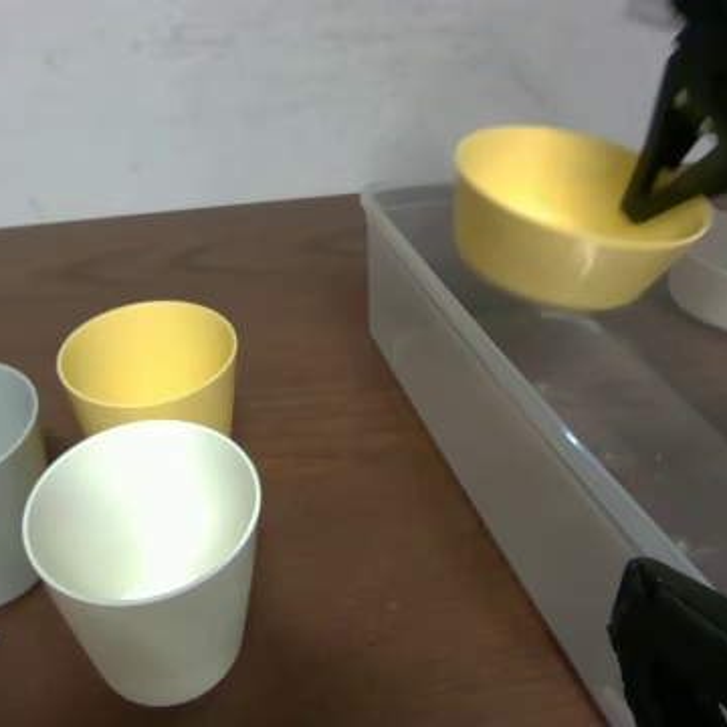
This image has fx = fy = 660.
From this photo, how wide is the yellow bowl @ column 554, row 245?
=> roughly 103 mm
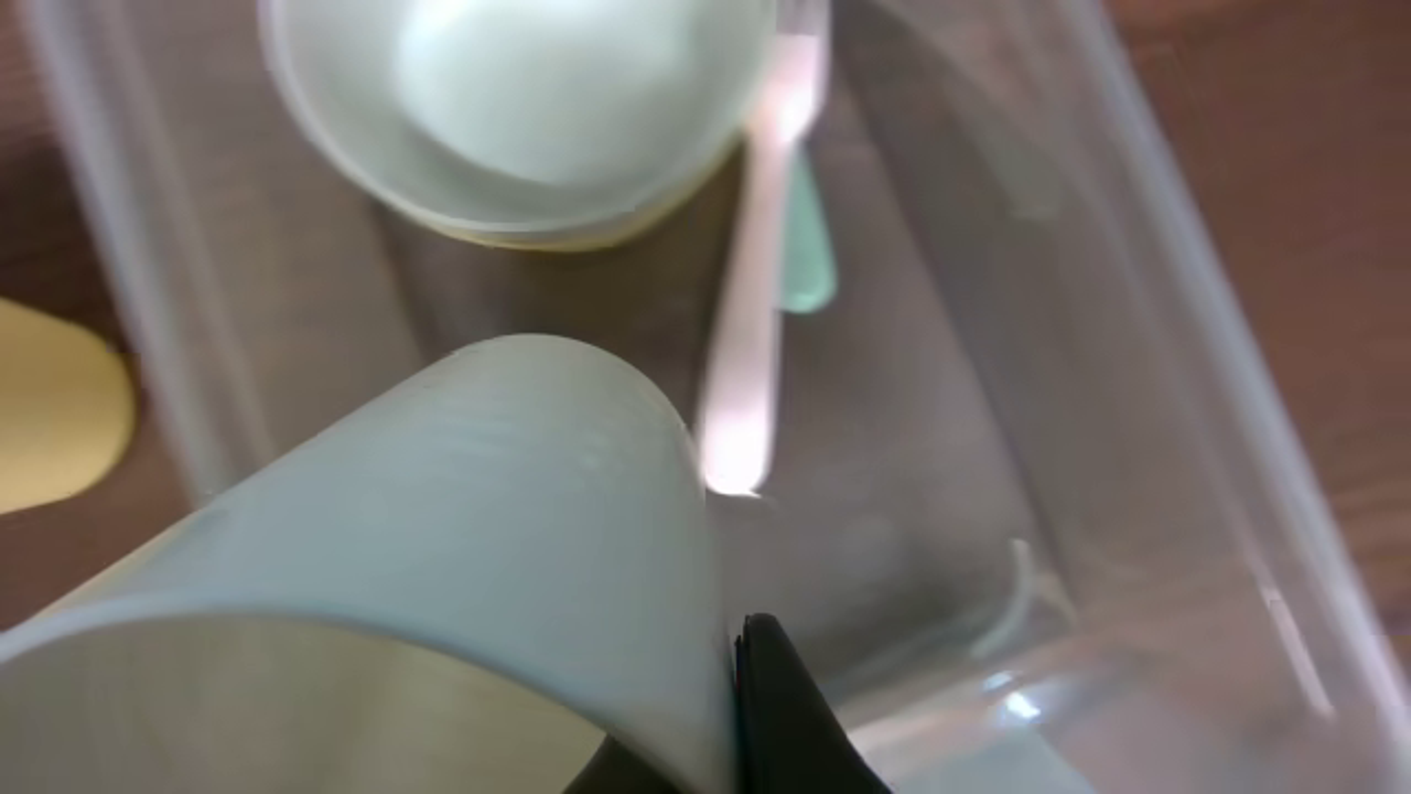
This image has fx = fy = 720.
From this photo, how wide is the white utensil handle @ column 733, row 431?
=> roughly 20 mm
